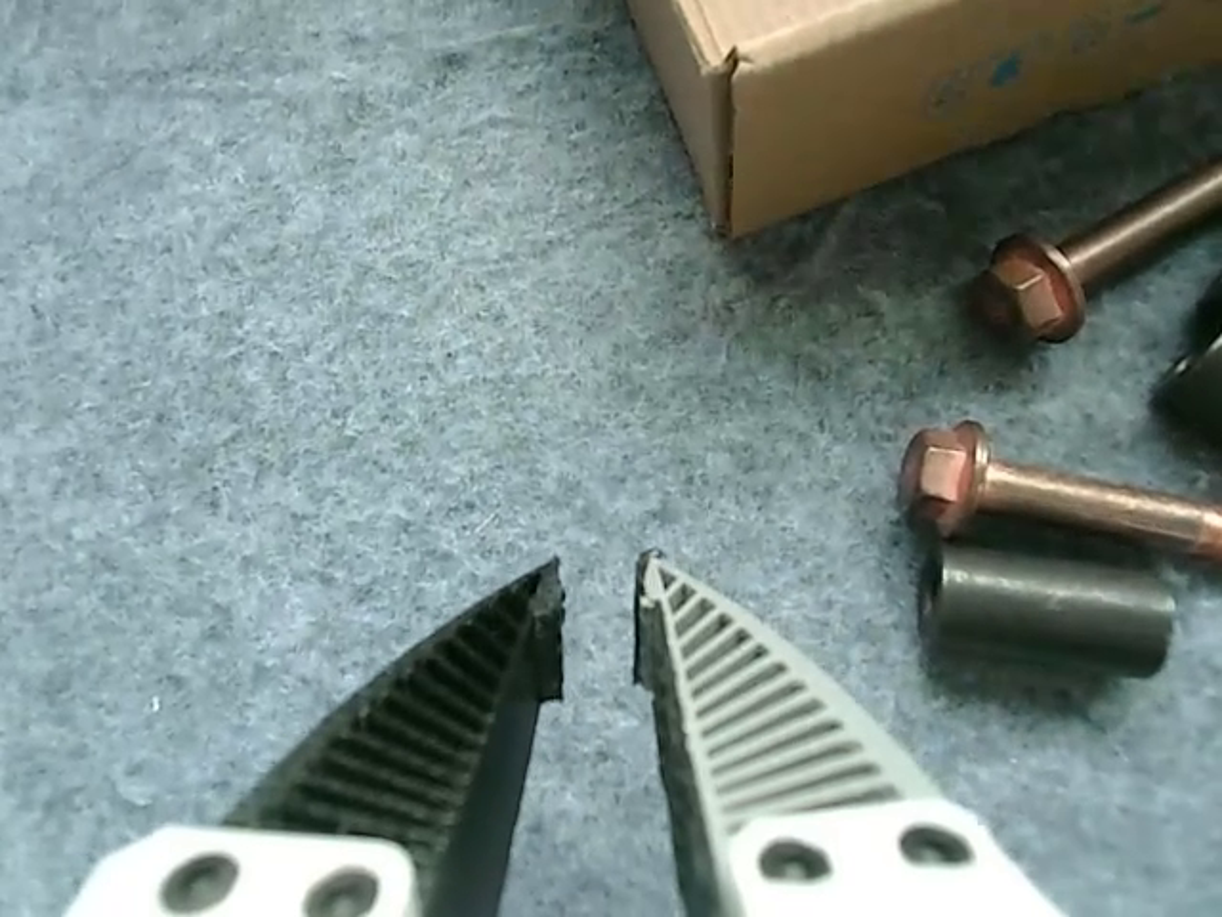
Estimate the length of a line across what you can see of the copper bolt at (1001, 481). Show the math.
Physical size ≈ 4.5 cm
Endpoints: (902, 473), (1183, 498)
Size in the image = √((1183 - 902)² + (498 - 473)²) = 282 px
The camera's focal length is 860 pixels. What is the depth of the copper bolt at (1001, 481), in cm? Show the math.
Distance from the camera = focal length · physical size / size in the image = 860 · 4.5 / 282 = 13.7 cm
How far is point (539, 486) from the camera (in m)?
0.165
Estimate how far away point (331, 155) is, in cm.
18.7
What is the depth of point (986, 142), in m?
0.165
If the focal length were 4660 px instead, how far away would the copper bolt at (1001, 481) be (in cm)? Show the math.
Distance from the camera = focal length · physical size / size in the image = 4660 · 4.5 / 282 = 74.4 cm
